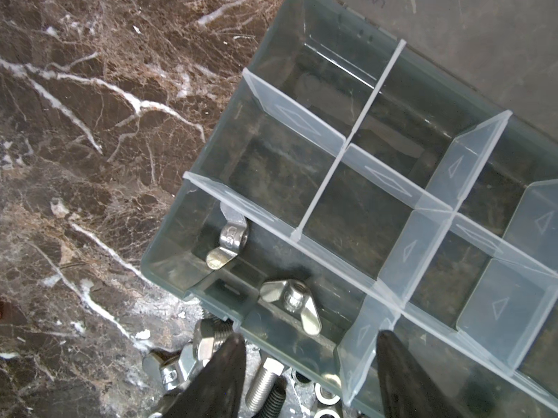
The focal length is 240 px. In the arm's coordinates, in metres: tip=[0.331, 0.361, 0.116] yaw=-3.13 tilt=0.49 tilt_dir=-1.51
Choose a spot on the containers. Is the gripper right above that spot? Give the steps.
Containers: at (406, 252)
Going straight down, the gripper lands at: (312, 279)
Gap right in the image ≈ 0.066 m
Gap up in the image ≈ 0.024 m
Image right, in the arm's axes = (cos(yaw), sin(yaw)) = (cos(-3.13), sin(-3.13)) = (-1.000, -0.012)
Image up, in the arm's axes = (-sin(yaw), cos(yaw)) = (0.012, -1.000)
Move = gap right × image right + gap up × image up = 0.066 × (-1.000, -0.012) + 0.024 × (0.012, -1.000) = (-0.066, -0.025) m
Target = tip + move = (0.331, 0.361) + (-0.066, -0.025) = (0.265, 0.336) m
Distance to move = √((-0.066)² + (-0.025)²) = 0.071 m
Lined up (within 0.02 m)? 0.071 ≥ 0.02, so no
